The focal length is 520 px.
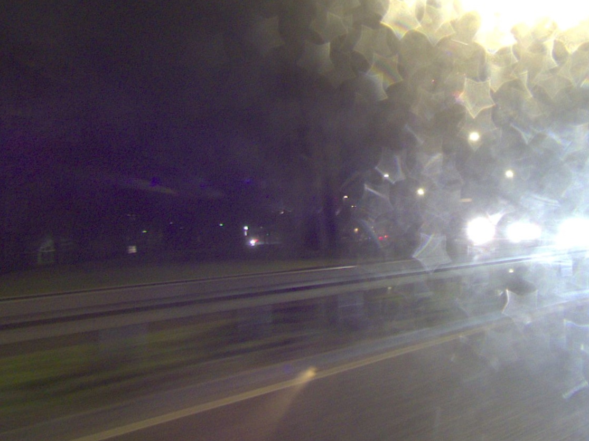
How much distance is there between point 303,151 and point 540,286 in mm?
13667

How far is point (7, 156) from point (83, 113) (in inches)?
411

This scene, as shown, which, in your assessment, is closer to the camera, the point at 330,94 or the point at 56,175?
the point at 330,94

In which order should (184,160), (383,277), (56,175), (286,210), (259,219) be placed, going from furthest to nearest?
(259,219)
(184,160)
(56,175)
(286,210)
(383,277)

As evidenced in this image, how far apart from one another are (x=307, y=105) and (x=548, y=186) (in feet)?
170

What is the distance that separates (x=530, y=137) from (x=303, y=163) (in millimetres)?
10969

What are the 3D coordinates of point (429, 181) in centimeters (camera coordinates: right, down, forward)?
(229, -63, 866)

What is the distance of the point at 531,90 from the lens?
36.0 ft

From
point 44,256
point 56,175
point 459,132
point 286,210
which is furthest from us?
point 44,256

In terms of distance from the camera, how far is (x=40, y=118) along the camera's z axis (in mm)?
66810

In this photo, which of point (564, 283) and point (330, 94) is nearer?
point (564, 283)

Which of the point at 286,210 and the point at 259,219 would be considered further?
the point at 259,219

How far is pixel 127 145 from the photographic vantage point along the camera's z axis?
250 ft

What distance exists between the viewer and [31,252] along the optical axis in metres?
61.2

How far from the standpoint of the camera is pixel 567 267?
10601mm

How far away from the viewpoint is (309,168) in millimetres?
20762

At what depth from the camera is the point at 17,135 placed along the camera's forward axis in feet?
221

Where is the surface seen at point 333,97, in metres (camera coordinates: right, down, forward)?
(1.78, -5.31, 23.28)

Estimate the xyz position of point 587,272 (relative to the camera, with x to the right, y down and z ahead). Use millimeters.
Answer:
(5657, 994, 9507)

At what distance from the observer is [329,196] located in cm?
2268

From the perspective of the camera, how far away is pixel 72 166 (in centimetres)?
6067

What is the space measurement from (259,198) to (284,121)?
5373 cm

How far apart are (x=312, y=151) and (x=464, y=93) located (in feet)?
42.7
